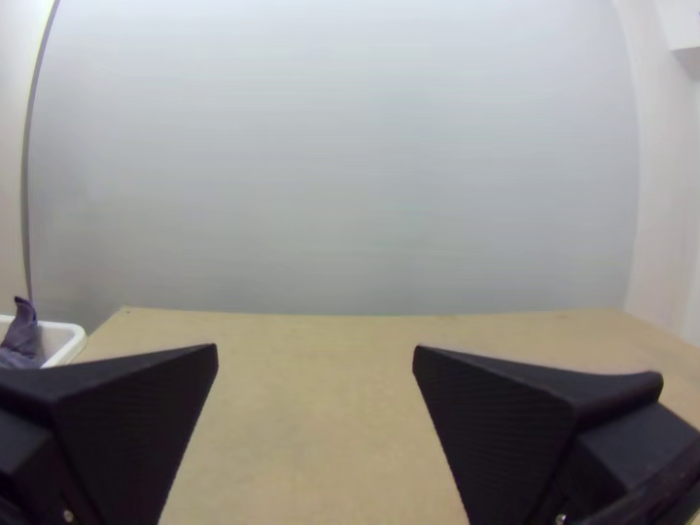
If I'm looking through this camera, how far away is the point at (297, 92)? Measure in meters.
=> 0.585 m
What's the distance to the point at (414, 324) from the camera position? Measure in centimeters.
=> 47.0 cm
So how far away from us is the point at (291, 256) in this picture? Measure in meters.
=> 0.660 m
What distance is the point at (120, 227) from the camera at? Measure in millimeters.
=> 569 mm
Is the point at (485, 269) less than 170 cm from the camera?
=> yes
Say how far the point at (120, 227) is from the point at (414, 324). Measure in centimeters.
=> 59.4 cm
